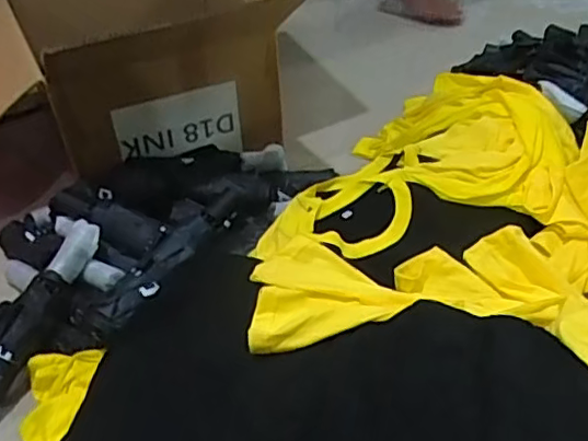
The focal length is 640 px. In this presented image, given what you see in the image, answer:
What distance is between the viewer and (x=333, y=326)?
2.123 ft

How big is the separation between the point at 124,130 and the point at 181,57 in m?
0.150

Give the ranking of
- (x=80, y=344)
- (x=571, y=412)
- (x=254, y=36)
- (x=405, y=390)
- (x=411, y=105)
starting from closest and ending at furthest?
(x=571, y=412) → (x=405, y=390) → (x=80, y=344) → (x=254, y=36) → (x=411, y=105)

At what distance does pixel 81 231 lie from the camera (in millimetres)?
885

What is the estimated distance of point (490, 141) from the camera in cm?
91.1

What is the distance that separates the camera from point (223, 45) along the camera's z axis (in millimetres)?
963

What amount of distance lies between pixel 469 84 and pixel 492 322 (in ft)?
2.110

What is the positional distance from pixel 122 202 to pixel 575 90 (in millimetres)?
724

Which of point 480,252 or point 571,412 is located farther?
point 480,252

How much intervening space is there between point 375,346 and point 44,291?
468 millimetres

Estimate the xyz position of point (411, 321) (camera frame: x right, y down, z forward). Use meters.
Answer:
(0.112, 0.096, 0.596)

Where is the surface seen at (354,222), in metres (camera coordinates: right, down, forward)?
(0.081, 0.003, 0.843)

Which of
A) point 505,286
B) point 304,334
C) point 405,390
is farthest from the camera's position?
point 505,286

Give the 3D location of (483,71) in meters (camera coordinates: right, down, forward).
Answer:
(0.331, -0.260, 1.099)

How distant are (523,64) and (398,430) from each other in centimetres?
75.1

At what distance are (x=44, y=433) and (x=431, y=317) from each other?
0.485 meters

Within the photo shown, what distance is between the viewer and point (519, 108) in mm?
951

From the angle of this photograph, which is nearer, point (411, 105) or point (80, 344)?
point (80, 344)

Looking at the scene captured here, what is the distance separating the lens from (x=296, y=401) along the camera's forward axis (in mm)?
605

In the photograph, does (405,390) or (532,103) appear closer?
(405,390)

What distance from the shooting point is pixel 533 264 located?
2.512 ft

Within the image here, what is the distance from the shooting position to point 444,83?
1.100 metres

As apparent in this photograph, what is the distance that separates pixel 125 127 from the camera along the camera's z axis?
3.388 ft
